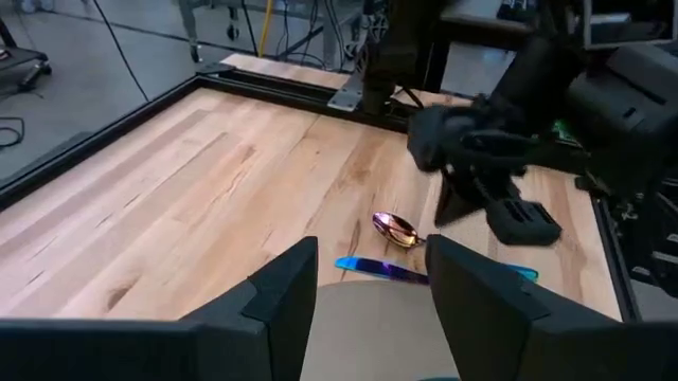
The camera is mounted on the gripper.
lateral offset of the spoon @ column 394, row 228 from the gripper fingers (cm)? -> 5.4 cm to the right
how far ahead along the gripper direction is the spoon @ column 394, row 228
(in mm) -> approximately 293 mm
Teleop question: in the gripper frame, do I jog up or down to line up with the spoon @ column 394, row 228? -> down
